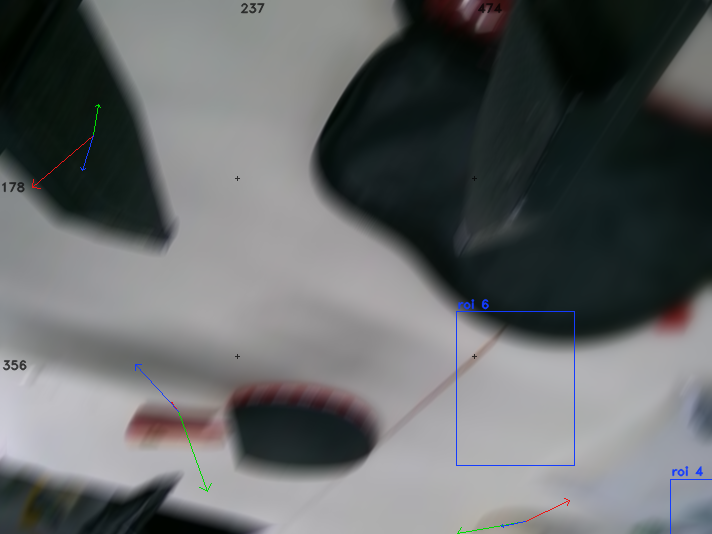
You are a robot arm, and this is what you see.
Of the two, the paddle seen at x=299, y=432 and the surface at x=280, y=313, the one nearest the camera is the surface at x=280, y=313.
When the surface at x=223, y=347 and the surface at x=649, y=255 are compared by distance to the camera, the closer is the surface at x=649, y=255.
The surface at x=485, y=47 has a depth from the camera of 8.1 in.
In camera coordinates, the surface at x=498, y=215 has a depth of 3.1 in.
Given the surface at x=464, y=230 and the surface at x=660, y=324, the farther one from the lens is the surface at x=660, y=324.
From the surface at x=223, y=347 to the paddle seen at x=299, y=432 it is 5.1 in.
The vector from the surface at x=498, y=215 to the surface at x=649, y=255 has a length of 9.7 in.
